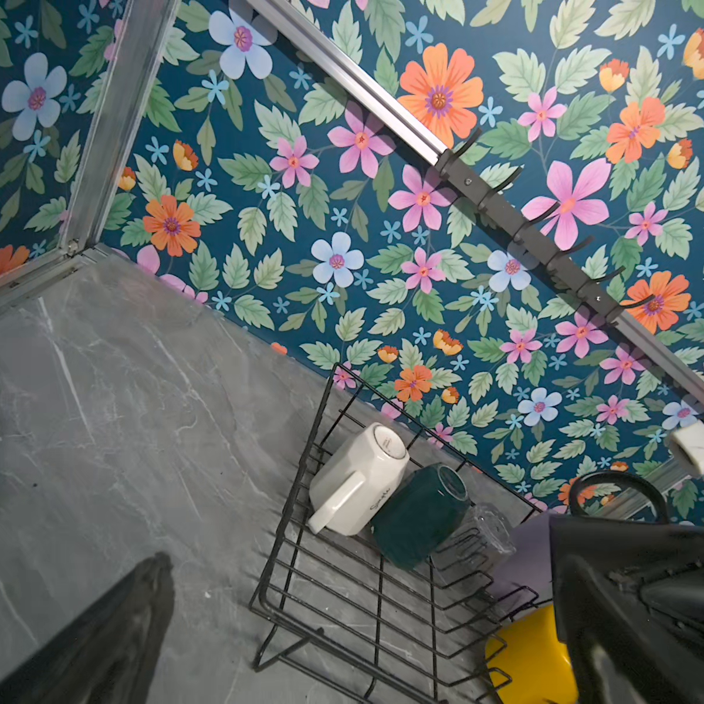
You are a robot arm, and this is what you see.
jaws-to-dish rack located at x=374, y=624 translation (millimeters): 13 right; 357 down; 205 forward
the yellow mug located at x=534, y=658 side relative to gripper (left/right): right
left/right shift for the white mug located at x=358, y=477 (millimeters): 3 left
the white mug located at x=358, y=477 axial distance ahead of gripper (millimeters): 263
